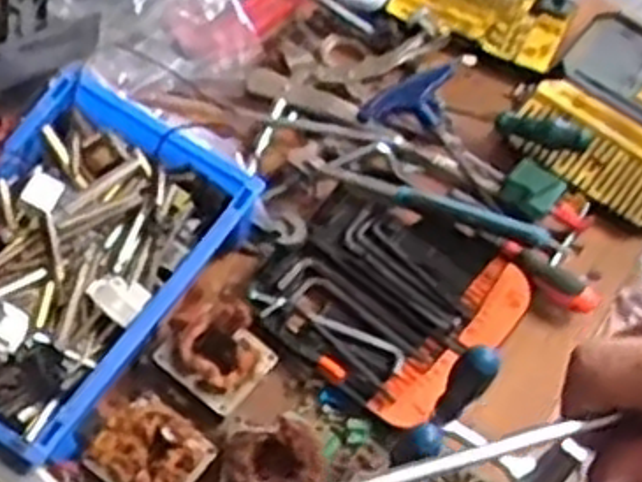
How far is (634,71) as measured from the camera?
3.832ft

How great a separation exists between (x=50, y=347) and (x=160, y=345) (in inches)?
4.19

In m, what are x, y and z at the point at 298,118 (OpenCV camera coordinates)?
(-0.024, -0.127, 1.107)

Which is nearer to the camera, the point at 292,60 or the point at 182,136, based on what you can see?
the point at 182,136

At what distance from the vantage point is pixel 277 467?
0.89m

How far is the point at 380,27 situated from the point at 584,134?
24.8cm

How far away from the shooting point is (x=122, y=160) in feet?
3.17

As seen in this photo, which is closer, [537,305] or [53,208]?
[53,208]

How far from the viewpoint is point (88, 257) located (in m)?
0.92

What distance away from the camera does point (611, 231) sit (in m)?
1.09

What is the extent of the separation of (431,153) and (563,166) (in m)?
0.14

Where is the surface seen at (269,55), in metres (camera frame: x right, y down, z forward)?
(-0.054, -0.196, 1.129)

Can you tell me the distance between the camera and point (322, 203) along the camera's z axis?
1073mm

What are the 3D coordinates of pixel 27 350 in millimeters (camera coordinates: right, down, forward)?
(-234, 88, 849)

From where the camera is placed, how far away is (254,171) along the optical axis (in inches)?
38.98

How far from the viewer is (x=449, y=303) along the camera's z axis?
99.8cm

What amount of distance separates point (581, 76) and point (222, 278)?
0.44 m

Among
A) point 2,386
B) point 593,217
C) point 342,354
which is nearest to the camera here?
point 2,386

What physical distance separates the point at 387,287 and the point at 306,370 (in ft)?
0.39

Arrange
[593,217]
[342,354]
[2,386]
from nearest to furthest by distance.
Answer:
[2,386], [342,354], [593,217]

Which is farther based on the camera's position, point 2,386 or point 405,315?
point 405,315

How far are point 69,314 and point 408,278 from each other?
321 millimetres

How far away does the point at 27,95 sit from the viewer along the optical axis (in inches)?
42.05
